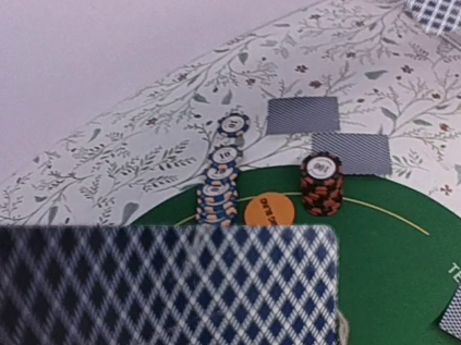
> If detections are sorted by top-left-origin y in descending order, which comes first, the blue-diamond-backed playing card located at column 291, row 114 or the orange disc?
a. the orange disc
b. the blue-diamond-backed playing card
a
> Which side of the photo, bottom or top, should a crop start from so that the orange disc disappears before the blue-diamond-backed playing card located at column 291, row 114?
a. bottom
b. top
a
